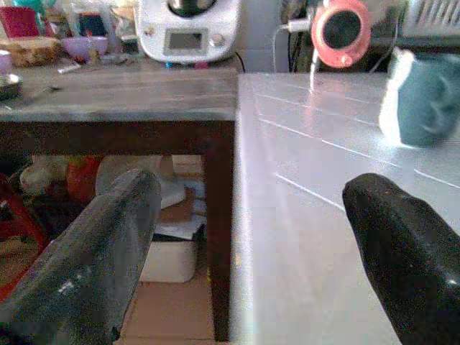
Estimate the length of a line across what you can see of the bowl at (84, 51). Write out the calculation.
Real size: about 7.3 cm
Opposite edges: (84, 37), (84, 60)
Apparent size = 60 - 37 = 23 px
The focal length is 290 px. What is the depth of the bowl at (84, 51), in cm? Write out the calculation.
Distance from the camera = focal length * real size / apparent size = 290 * 7.3 / 23 = 92.0 cm
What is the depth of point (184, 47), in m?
0.790
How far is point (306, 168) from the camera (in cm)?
28.8
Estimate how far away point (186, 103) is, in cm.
51.3
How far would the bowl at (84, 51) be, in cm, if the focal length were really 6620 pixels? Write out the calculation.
Distance from the camera = focal length * real size / apparent size = 6620 * 7.3 / 23 = 2101.1 cm
